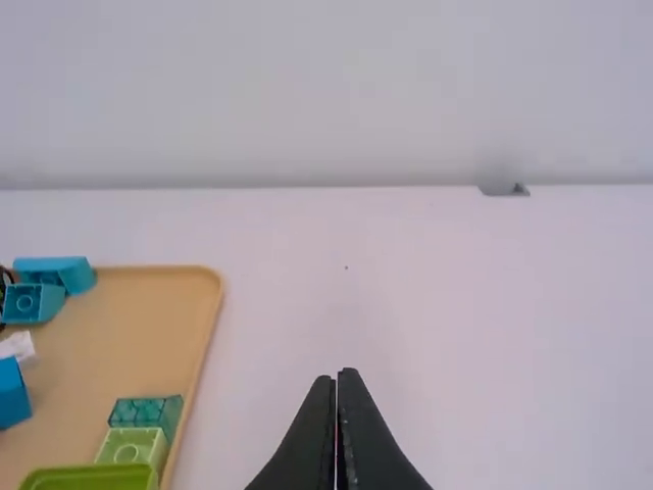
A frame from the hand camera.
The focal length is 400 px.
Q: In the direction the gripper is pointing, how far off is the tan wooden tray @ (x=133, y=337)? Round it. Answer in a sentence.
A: Moving straight along its axis, the tool tip reaches the level of the tan wooden tray @ (x=133, y=337) after 8 inches.
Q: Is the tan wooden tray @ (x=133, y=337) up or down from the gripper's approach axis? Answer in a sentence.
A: To aim directly at the tan wooden tray @ (x=133, y=337), the end effector must shift, in its own frame, down.
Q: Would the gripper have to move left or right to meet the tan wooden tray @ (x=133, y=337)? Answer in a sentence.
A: The tan wooden tray @ (x=133, y=337) is positioned to the gripper's left.
